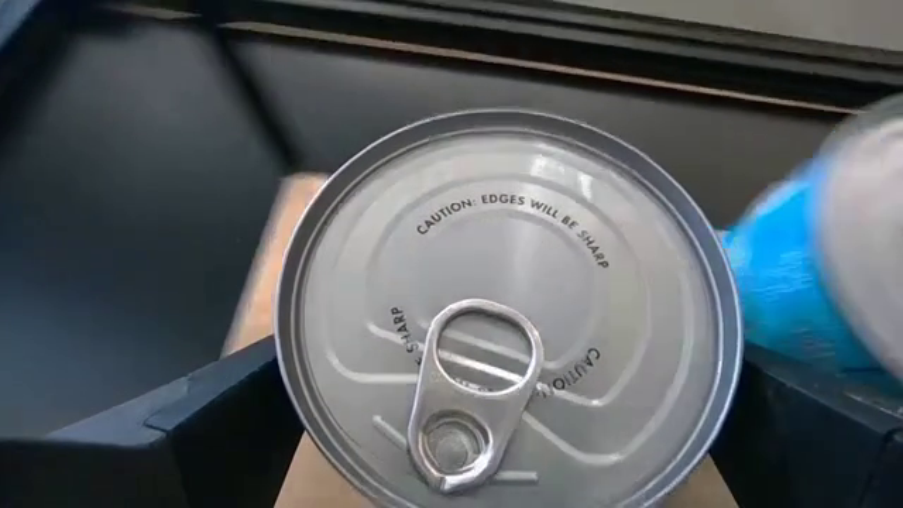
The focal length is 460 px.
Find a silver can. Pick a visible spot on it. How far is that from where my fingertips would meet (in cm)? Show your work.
Where the fingertips would meet: at (497, 338), depth ≈ 11.0 cm
Silver can: at (510, 339), depth ≈ 8.0 cm
Ahead = object depth − fingertip depth = 8.0 − 11.0 = -3.0 cm
Right of the fingertips ≈ -0.1 cm
Down from the fingertips ≈ -0.5 cm
Distance = √(ahead² + right² + down²) = √((-3.0)² + (-0.1)² + (-0.5)²) = 3.0 cm
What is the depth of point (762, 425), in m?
0.078
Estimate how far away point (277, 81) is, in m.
0.250
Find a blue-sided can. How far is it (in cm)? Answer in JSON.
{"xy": [813, 244], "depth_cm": 9.0}
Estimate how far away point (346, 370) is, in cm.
8.0
